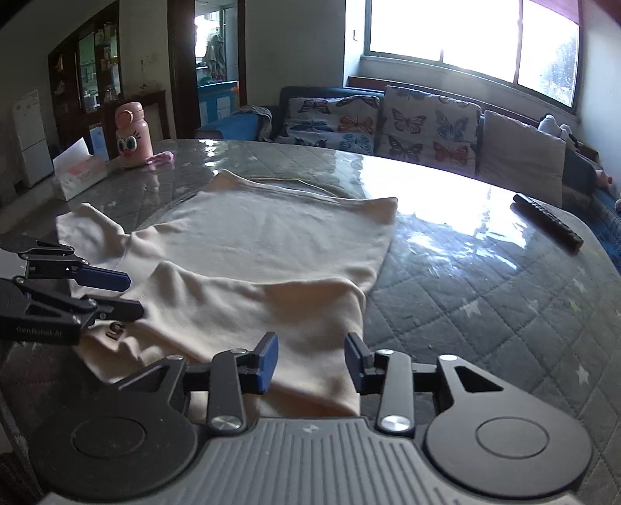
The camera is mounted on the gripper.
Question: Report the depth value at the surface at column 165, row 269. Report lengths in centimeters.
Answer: 24.6 centimeters

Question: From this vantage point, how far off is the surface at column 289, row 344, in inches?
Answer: 7.8 inches

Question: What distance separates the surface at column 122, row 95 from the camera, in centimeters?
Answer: 224.2 centimeters

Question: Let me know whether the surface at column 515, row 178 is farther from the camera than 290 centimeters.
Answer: No

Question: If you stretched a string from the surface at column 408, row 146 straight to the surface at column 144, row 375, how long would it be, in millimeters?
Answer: 1744 millimeters

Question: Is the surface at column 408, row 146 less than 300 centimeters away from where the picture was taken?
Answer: Yes

